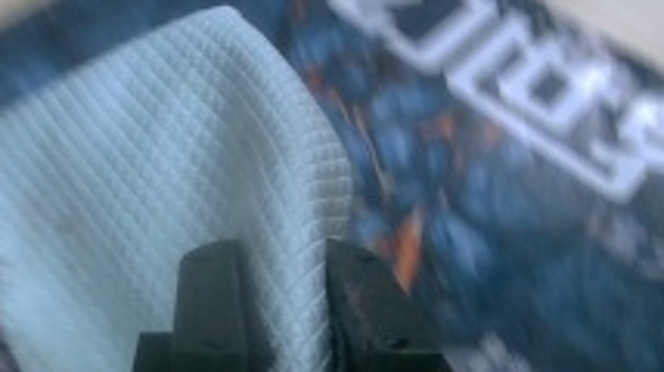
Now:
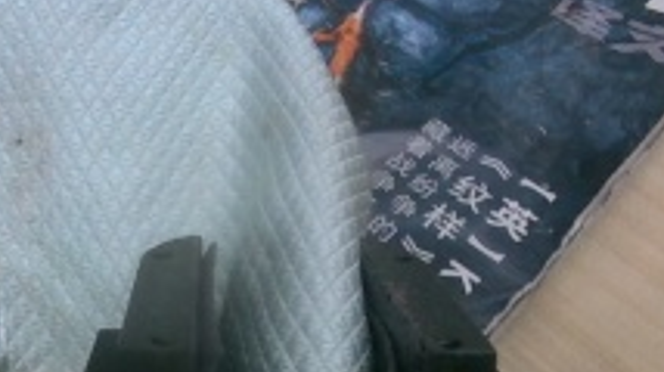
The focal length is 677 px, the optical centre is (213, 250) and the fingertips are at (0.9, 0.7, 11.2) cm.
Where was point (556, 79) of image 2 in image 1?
[596, 302]
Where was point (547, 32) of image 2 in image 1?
[584, 254]
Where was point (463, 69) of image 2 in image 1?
[515, 289]
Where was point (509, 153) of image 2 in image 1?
out of view
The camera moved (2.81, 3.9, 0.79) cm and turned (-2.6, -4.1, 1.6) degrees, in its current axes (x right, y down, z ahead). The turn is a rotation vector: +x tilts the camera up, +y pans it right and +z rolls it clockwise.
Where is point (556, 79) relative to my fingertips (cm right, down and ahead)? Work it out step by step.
Match in image 1: (596, 302)
Lens distortion: small
Corrected for the turn = (596, 302) rotated by (2.6, 4.1, -1.6) degrees = (663, 261)
Disparity in y = 261 − 79 = 182 px
Pixels from centre = 261 − 250 = 11 px
Depth = (focal length × move down − pixels from centre × move ahead) / disparity = (677 × 3.9 − 11 × 0.79) / 182 = (2640.3 − 8.69) / 182 = 2631.61 / 182 = 14.5 cm
Right of the camera = (x − centre x) × depth / focal length = (556 − 213) × 14.5 / 677 = 7.3 cm
Down from the camera = (y − centre y) × depth / focal length = (79 − 250) × 14.5 / 677 = -3.7 cm
From the fingertips = (right, down, depth) − fingertips = (7.3, -3.7, 14.5) − (0.9, 0.7, 11.2) = (6.4, -4.4, 3.3) cm
Between the fingers? no
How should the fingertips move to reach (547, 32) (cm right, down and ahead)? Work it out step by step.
Match in image 1: (584, 254)
Lens distortion: small
Corrected for the turn = (584, 254) rotated by (2.6, 4.1, -1.6) degrees = (650, 211)
Disparity in y = 211 − 32 = 179 px
Pixels from centre = 211 − 250 = -39 px
Depth = (focal length × move down − pixels from centre × move ahead) / disparity = (677 × 3.9 − (-39) × 0.79) / 179 = (2640.3 − (-30.81)) / 179 = 2671.11 / 179 = 14.9 cm
Right of the camera = (x − centre x) × depth / focal length = (547 − 213) × 14.9 / 677 = 7.4 cm
Down from the camera = (y − centre y) × depth / focal length = (32 − 250) × 14.9 / 677 = -4.8 cm
From the fingertips = (right, down, depth) − fingertips = (7.4, -4.8, 14.9) − (0.9, 0.7, 11.2) = (6.5, -5.5, 3.7) cm
Between the fingers? no
